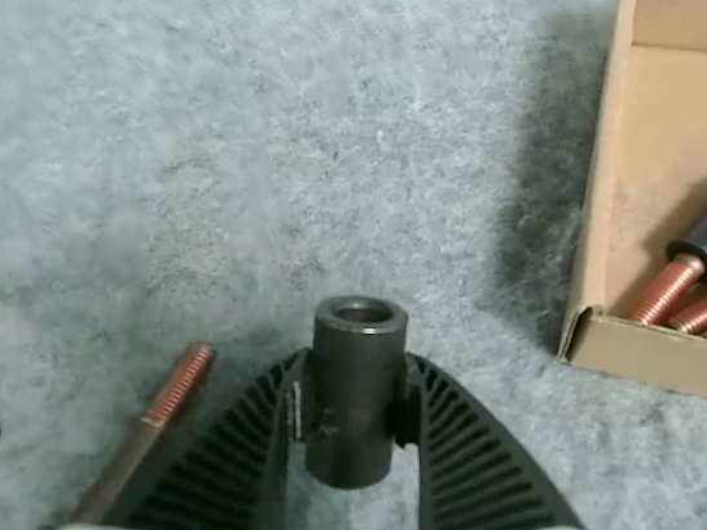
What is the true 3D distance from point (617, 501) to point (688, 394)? As the crow flies, point (617, 501) to point (688, 394) is 3.7 centimeters.
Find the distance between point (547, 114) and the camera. The range from the camera to point (547, 114) is 21.9 centimeters.
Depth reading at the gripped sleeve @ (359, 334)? The gripped sleeve @ (359, 334) has a depth from the camera of 11.8 centimeters.
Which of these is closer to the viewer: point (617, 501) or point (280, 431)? Comparing how far point (617, 501) and point (280, 431) are from the camera, the nearer is point (280, 431).
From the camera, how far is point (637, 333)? Point (637, 333) lies at roughly 14.0 centimeters from the camera.
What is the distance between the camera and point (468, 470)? Along the camera's viewing axis, point (468, 470) is 9.0 centimeters out.
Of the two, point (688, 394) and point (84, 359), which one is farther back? Between point (688, 394) and point (84, 359), the more distant from the lens is point (84, 359).
